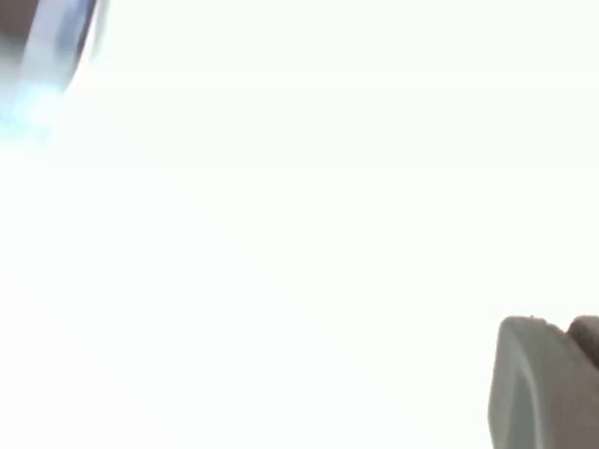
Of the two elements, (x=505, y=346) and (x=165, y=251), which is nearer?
(x=505, y=346)

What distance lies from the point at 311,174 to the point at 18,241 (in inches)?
3.81

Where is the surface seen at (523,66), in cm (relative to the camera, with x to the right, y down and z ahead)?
(6.3, -4.5, 20.8)

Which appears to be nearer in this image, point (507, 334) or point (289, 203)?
point (507, 334)

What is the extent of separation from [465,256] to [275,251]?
0.06m

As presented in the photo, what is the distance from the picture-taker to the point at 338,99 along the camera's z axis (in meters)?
0.21

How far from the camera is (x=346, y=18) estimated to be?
208 mm

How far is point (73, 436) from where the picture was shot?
0.25m

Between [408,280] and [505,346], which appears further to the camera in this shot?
[408,280]

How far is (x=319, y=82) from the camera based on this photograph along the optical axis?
0.698 ft

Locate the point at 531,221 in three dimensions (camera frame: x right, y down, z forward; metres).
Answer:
(0.068, -0.001, 0.217)

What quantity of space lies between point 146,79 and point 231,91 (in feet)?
0.08

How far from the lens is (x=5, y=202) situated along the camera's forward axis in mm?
228

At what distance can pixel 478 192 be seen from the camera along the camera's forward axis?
21.6 cm

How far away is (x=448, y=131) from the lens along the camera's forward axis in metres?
0.21

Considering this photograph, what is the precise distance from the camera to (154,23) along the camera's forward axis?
0.695 ft

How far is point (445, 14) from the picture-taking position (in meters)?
0.21

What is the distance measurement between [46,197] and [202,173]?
0.05 meters

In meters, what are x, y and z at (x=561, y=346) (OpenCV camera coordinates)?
(0.035, 0.017, 0.100)
